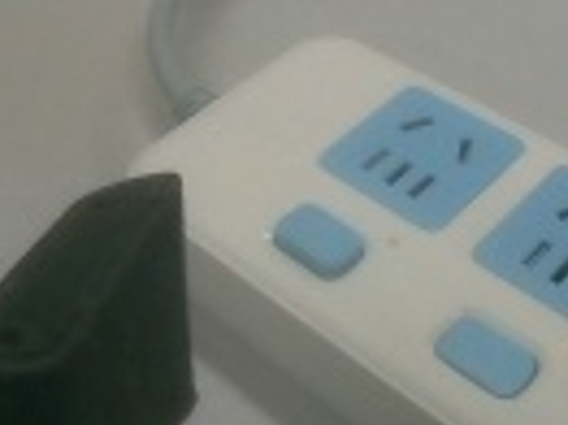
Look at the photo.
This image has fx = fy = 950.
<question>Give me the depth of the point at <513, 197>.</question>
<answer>Depth: 192 mm.</answer>
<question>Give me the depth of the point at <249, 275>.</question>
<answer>Depth: 186 mm.</answer>
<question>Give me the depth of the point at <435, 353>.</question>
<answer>Depth: 170 mm.</answer>
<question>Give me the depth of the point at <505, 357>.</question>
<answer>Depth: 167 mm.</answer>
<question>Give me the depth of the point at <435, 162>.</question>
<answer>Depth: 202 mm.</answer>
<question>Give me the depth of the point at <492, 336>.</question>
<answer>Depth: 170 mm.</answer>
